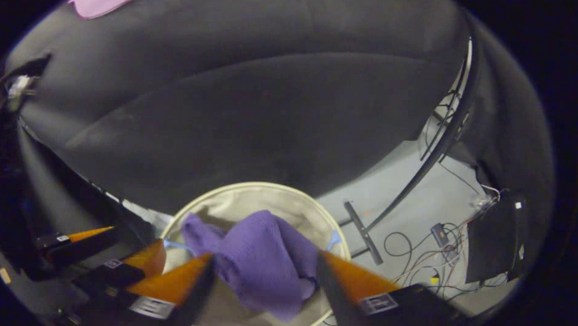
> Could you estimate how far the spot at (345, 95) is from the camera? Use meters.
Maybe 0.464 meters.
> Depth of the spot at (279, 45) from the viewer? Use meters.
Estimated at 0.329 meters.
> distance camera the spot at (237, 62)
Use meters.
It's roughly 0.339 meters from the lens.
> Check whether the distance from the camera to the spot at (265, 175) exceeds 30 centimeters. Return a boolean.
true
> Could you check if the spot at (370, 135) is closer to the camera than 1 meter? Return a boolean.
true
